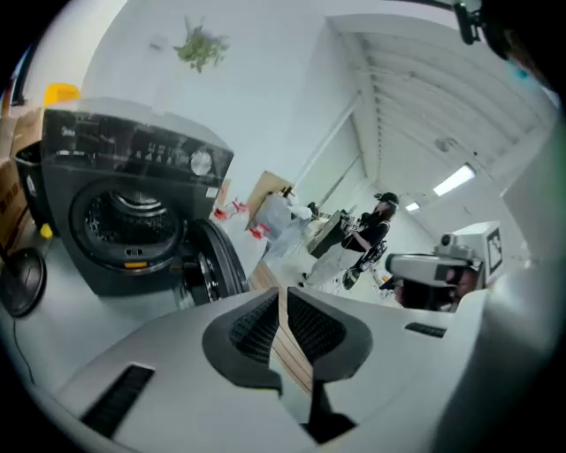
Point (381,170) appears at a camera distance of 3.59 m.
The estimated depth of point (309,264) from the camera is 2.43 m.
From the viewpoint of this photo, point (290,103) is 1.00 m away.
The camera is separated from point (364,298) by 2.57 m.
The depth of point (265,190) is 1.63 m.
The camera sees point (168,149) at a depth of 0.25 m.
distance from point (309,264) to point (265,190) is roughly 1.59 m
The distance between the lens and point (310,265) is 2.41 m.
